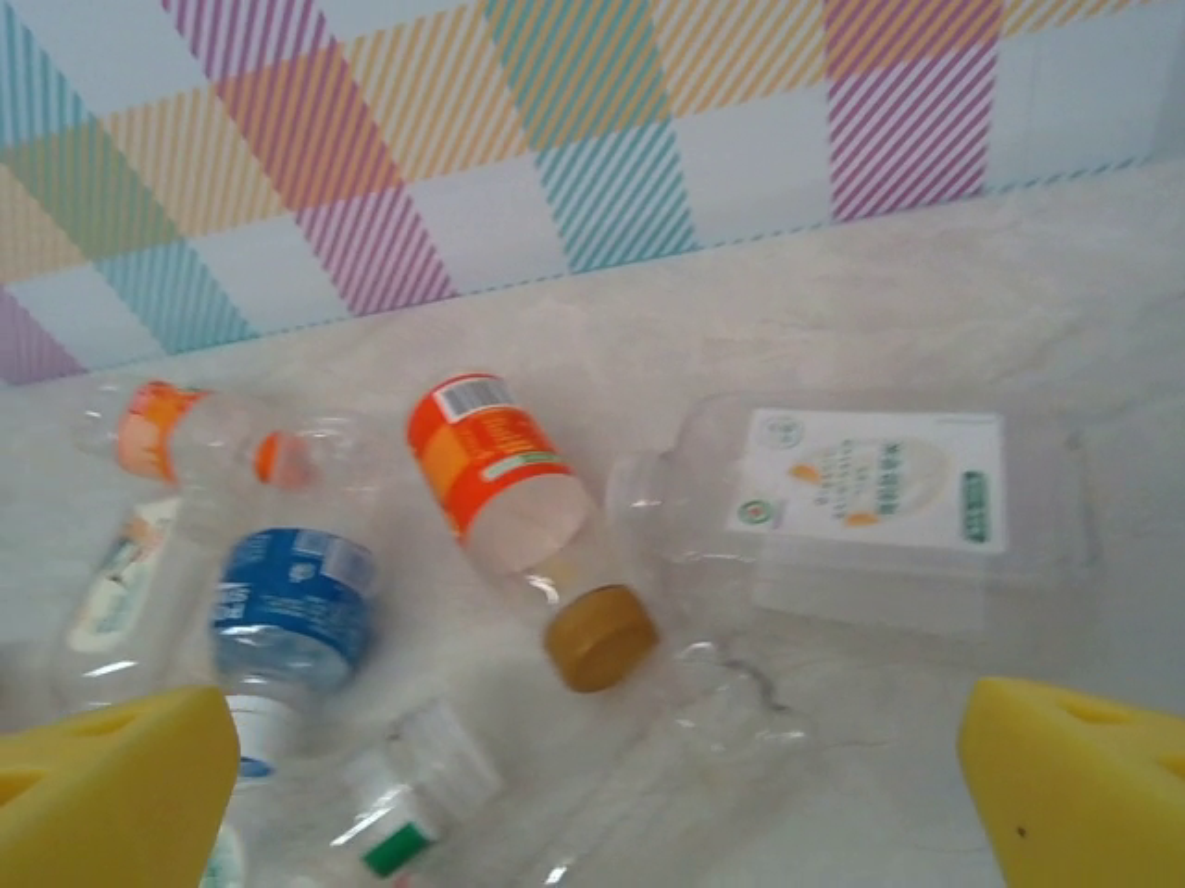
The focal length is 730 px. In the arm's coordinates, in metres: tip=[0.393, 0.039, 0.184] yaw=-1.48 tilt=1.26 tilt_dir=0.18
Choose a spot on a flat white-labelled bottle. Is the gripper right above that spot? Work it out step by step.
Flat white-labelled bottle: pixel (871, 491)
Going straight down, the gripper lands: below the image
Offset right in the image ≈ 0.069 m
Offset up in the image ≈ 0.124 m
Image right, in the arm's axes = (cos(yaw), sin(yaw)) = (cos(-1.48), sin(-1.48)) = (0.091, -0.996)
Image up, in the arm's axes = (-sin(yaw), cos(yaw)) = (0.996, 0.091)
Move = offset right · image right + offset up · image up = 0.069 · (0.091, -0.996) + 0.124 · (0.996, 0.091) = (0.130, -0.057) m
Target = tip + move = (0.393, 0.039) + (0.130, -0.057) = (0.523, -0.018) m
Distance to move = √(0.130² + (-0.057)²) = 0.142 m
Lined up (within 0.02 m)? 0.142 ≥ 0.02, so no
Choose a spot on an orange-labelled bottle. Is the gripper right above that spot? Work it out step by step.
Orange-labelled bottle: pixel (497, 463)
Going straight down, the gripper lands: below the image
Offset right in the image ≈ -0.068 m
Offset up in the image ≈ 0.165 m
Image right, in the arm's axes = (cos(yaw), sin(yaw)) = (cos(-1.48), sin(-1.48)) = (0.091, -0.996)
Image up, in the arm's axes = (-sin(yaw), cos(yaw)) = (0.996, 0.091)
Move = offset right · image right + offset up · image up = -0.068 · (0.091, -0.996) + 0.165 · (0.996, 0.091) = (0.158, 0.083) m
Target = tip + move = (0.393, 0.039) + (0.158, 0.083) = (0.551, 0.122) m
Distance to move = √(0.158² + 0.083²) = 0.178 m
Lined up (within 0.02 m)? 0.178 ≥ 0.02, so no
